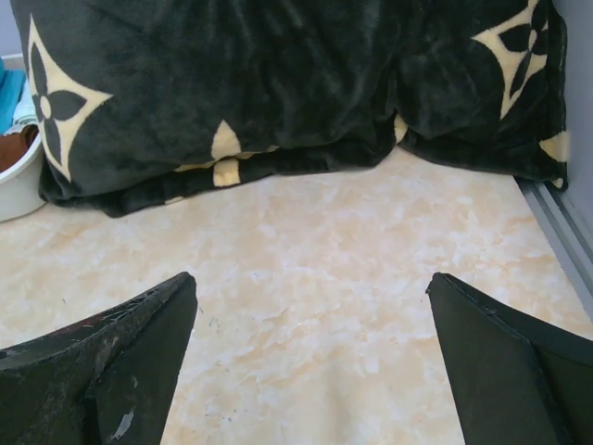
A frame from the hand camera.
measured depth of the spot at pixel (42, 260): 19.1 inches
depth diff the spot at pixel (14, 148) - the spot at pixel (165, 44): 4.3 inches
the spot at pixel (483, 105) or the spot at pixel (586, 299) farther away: the spot at pixel (483, 105)
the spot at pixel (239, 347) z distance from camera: 15.2 inches
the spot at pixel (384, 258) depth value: 16.5 inches
